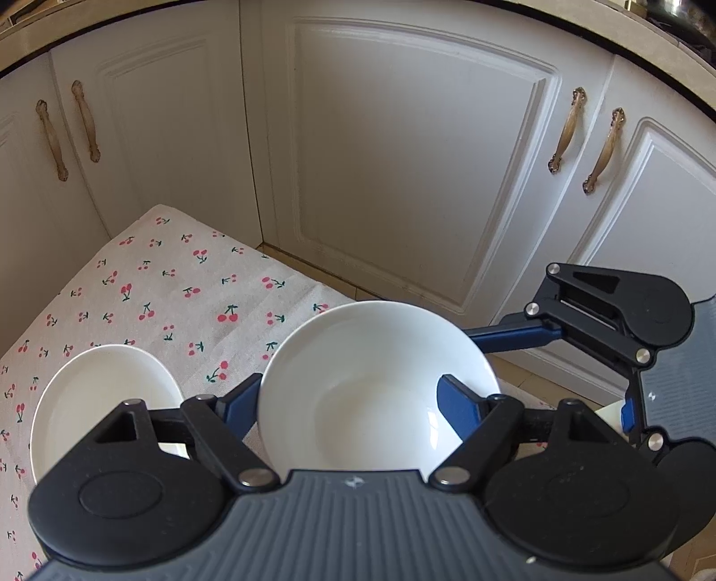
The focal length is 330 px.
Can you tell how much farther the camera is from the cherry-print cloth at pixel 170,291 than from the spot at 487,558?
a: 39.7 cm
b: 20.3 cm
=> b: 20.3 cm
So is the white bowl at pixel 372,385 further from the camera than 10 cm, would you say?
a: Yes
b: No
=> a: Yes
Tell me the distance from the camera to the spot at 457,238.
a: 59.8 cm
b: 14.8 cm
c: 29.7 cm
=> a: 59.8 cm
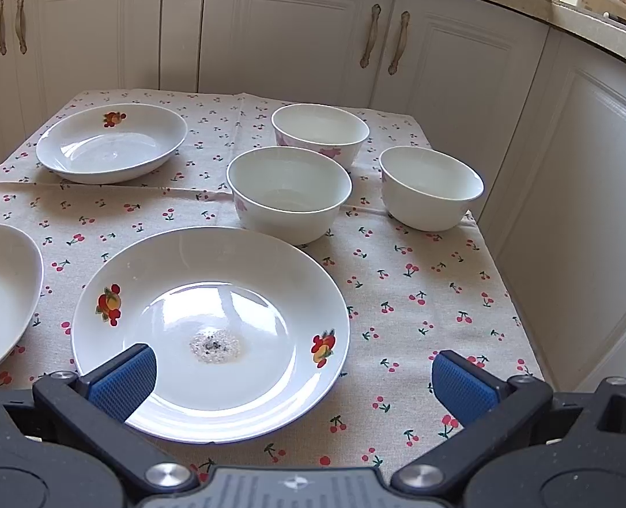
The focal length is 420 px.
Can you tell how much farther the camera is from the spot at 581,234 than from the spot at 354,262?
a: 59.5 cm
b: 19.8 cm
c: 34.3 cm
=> c: 34.3 cm
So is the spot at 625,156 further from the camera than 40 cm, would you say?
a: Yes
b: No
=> a: Yes
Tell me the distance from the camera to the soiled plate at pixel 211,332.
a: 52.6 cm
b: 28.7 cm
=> b: 28.7 cm
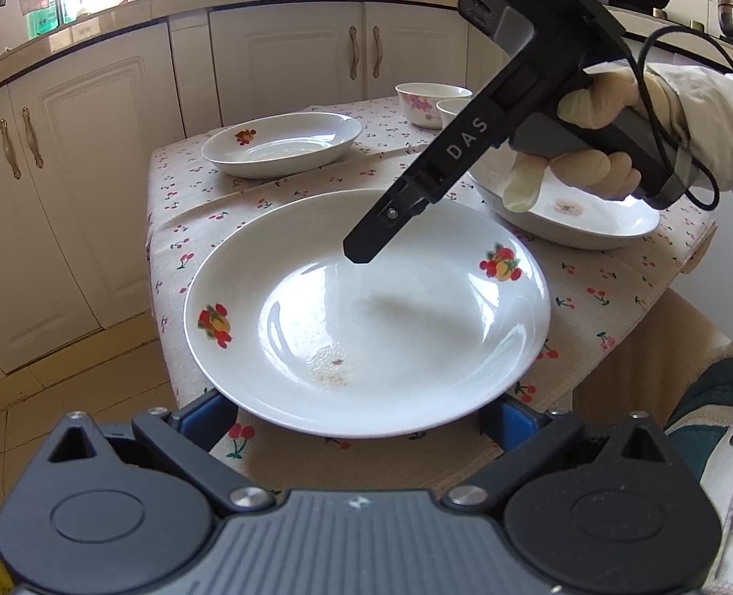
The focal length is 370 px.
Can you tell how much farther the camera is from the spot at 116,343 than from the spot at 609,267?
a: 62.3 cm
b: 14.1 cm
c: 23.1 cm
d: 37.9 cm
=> a: 62.3 cm
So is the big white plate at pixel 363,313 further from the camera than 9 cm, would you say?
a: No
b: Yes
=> b: Yes
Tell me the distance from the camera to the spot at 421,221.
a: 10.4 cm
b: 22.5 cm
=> b: 22.5 cm
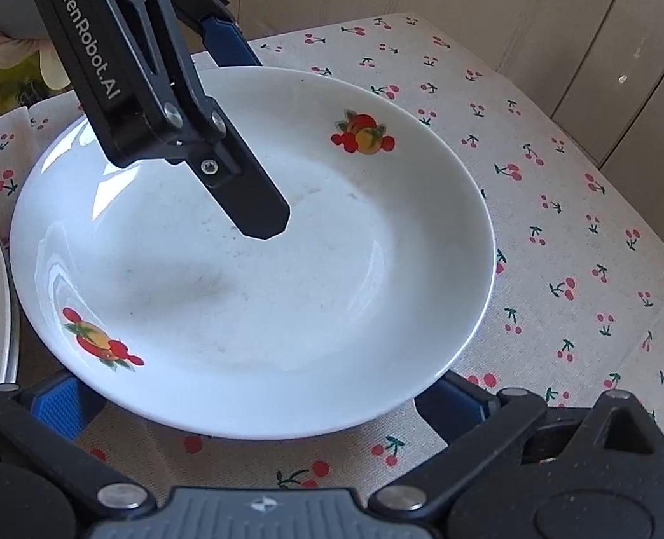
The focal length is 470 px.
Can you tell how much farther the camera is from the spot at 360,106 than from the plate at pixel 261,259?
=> 2.7 cm.
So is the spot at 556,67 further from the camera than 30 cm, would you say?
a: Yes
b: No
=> a: Yes
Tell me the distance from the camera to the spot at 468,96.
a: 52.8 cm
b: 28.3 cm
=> b: 28.3 cm
